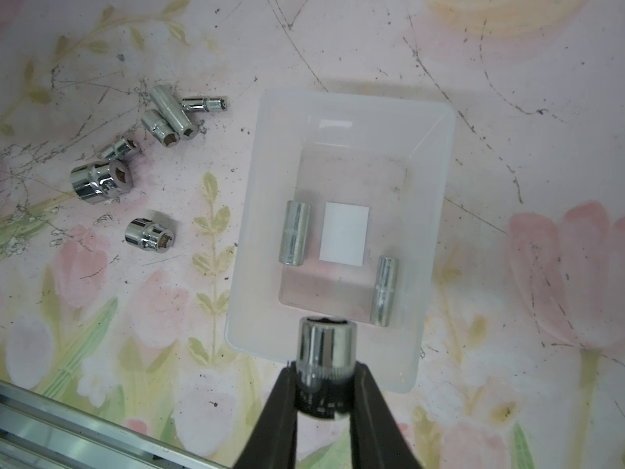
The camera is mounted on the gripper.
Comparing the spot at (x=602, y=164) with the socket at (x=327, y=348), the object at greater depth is the spot at (x=602, y=164).
